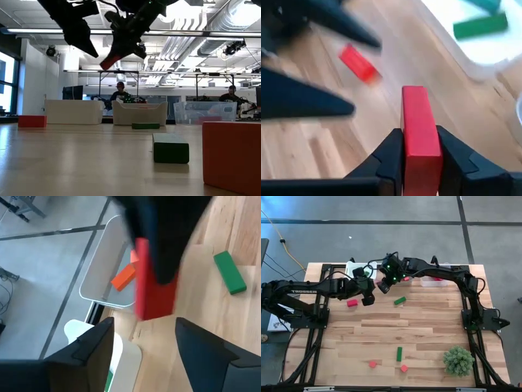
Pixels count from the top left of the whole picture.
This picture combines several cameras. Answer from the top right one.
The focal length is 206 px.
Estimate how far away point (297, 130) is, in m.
0.364
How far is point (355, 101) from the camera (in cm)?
34.6
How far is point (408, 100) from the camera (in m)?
0.113
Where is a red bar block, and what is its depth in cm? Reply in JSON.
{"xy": [419, 128], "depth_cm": 9.3}
